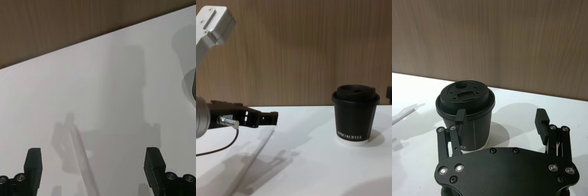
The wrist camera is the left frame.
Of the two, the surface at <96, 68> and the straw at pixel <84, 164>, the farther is the surface at <96, 68>.
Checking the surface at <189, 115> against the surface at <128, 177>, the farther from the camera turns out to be the surface at <189, 115>.
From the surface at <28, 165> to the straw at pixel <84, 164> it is 11 centimeters.
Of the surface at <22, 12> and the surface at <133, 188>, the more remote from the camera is the surface at <22, 12>.
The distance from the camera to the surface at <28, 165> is 16 centimeters.
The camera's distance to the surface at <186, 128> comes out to 29 centimeters.
